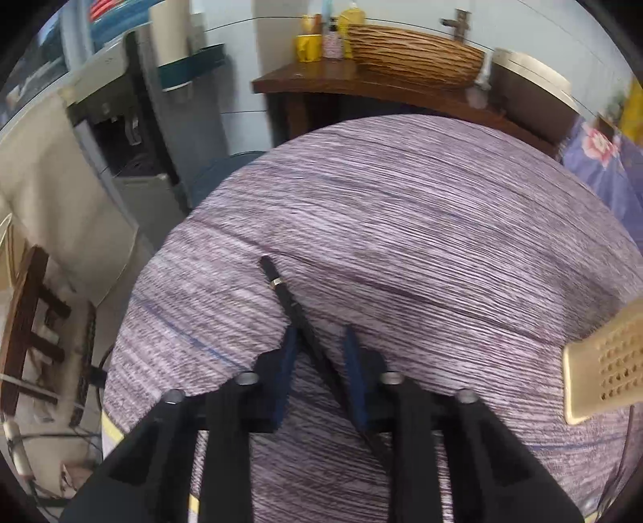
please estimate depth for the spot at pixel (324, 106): Around 60.2cm.
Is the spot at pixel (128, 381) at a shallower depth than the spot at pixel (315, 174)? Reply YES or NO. YES
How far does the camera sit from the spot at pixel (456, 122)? About 28.8cm.
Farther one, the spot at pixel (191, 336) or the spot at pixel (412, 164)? The spot at pixel (412, 164) is more distant.
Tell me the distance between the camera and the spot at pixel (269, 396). Approximately 7.1cm.
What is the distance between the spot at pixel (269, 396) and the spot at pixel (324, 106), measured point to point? It comes to 73.9cm.
